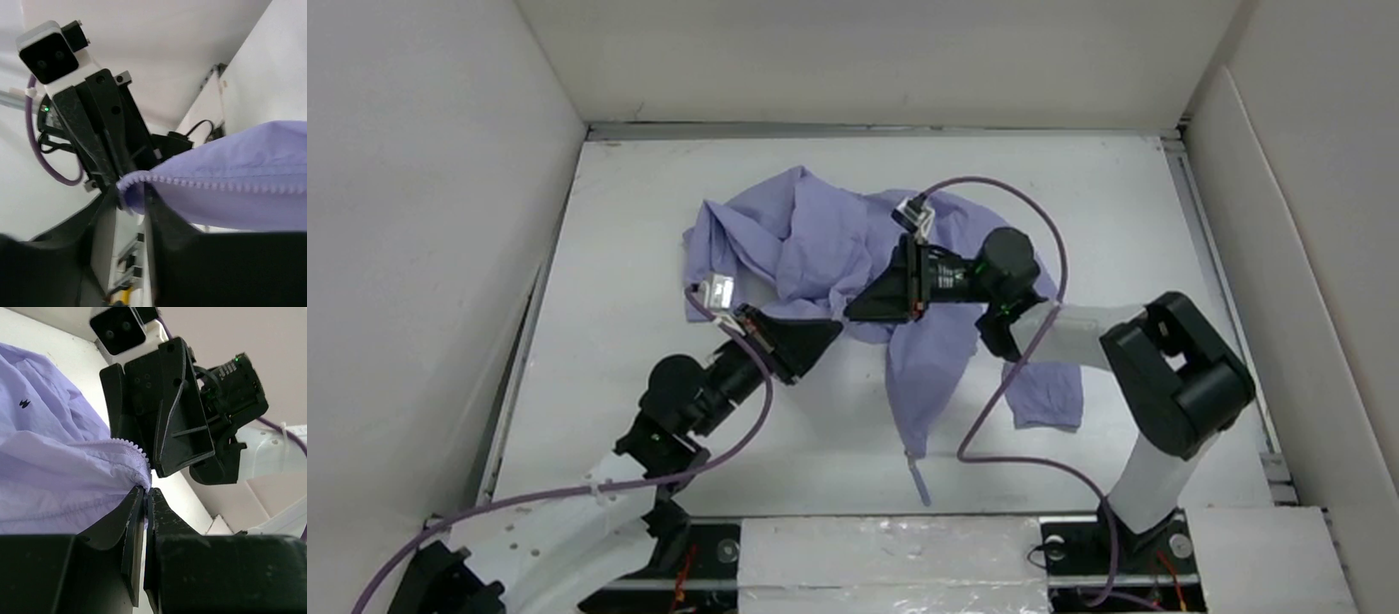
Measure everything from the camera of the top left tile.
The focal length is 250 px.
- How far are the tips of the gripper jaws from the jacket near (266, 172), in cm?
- 7.3 cm
